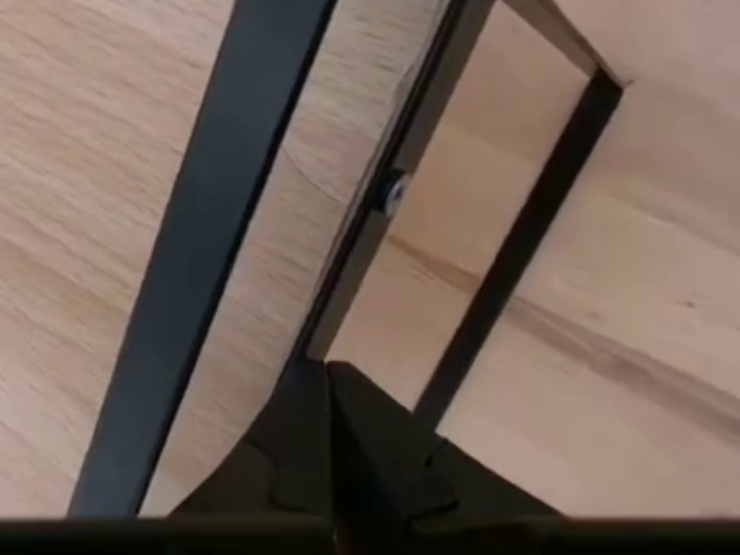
Q1. Tell me how far into the scene the spot at 601,68 sits, measured from the camera. (in mm) Roughly is fine. Number only.
A1. 217

Q2. So how far away from us is the spot at 538,305 in this picture? (in mm) Roughly is fine. Number only.
A2. 239

Q3. Can you measure the spot at 601,68 to the spot at 441,158? (in mm) Roughly is fine. Number only.
A3. 59

Q4. What is the direct line distance between the spot at 575,491 and the spot at 538,305? (in mm) Roughly is fine. Number only.
A4. 71

Q5. How much distance separates the camera from the spot at 496,371? (in mm) Roughly is fine. Number only.
A5. 248

